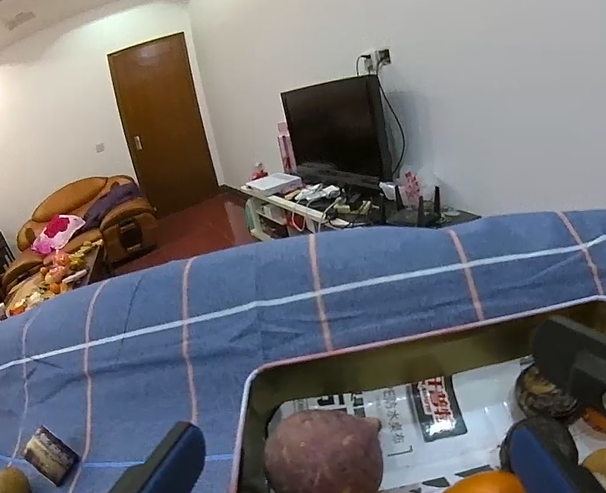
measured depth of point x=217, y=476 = 16.3 centimetres
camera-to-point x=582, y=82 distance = 73.4 centimetres
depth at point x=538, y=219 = 22.1 centimetres
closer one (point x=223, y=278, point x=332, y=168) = point x=223, y=278
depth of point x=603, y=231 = 19.8 centimetres
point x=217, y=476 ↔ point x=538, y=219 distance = 26.0 centimetres
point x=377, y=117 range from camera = 137.5 centimetres
